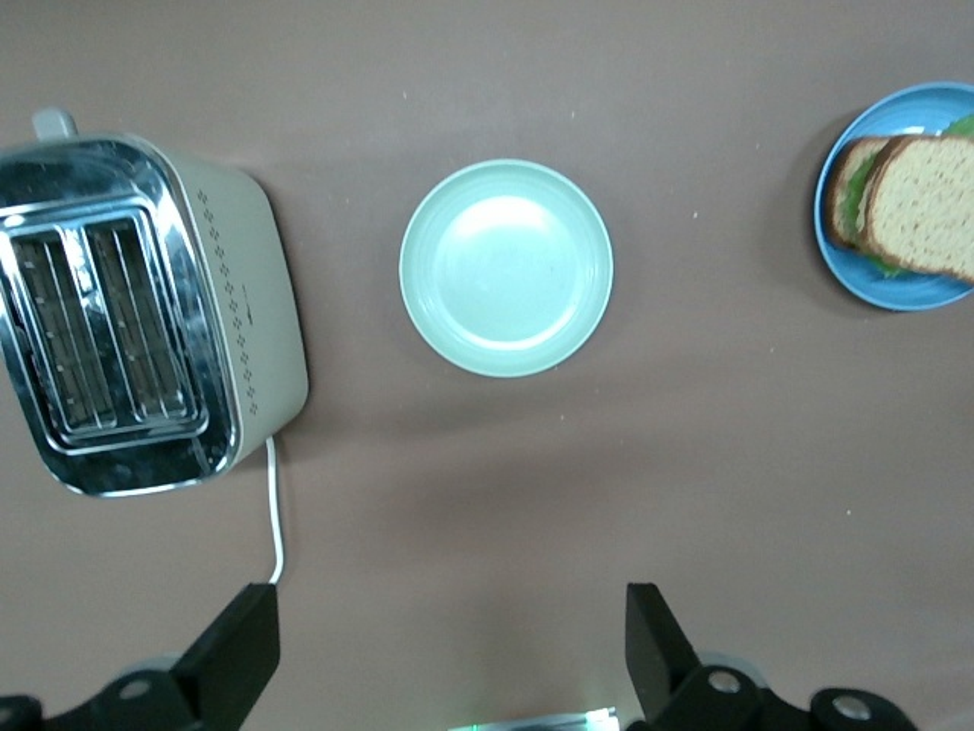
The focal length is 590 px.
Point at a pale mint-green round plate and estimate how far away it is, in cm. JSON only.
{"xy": [507, 268], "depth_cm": 56.8}
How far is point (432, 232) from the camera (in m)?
0.56
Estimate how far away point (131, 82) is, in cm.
54.4
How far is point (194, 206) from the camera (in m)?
0.41
